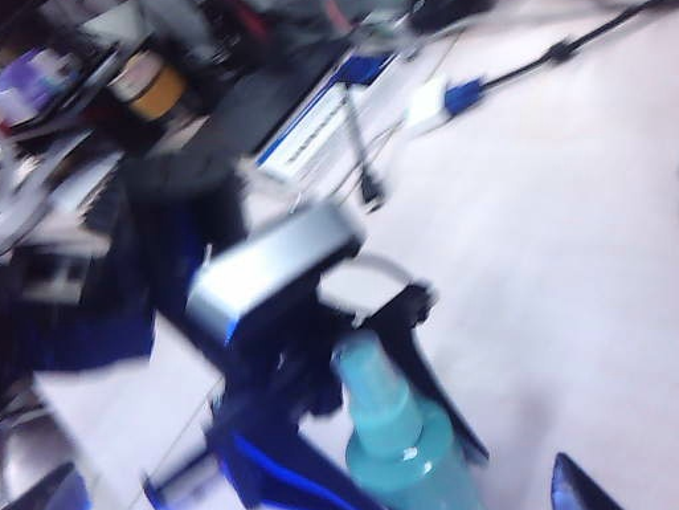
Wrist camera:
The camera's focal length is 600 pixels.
the sprayer near column 418, row 473 camera depth: 0.243 metres
greater camera distance (the lid near column 369, row 374, the surface at column 188, row 121): The surface at column 188, row 121
estimated 3D distance, the surface at column 238, row 12 to the lid near column 369, row 374: 0.688 metres
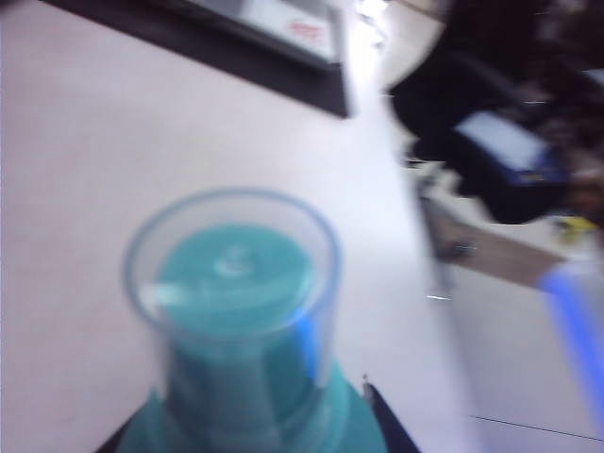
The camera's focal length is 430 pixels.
the surface at column 79, row 252 camera depth: 0.183 metres
greater camera distance (the surface at column 356, row 44, the surface at column 57, row 169): The surface at column 356, row 44
estimated 3D distance, the surface at column 57, row 169 to the surface at column 356, row 44: 0.404 metres
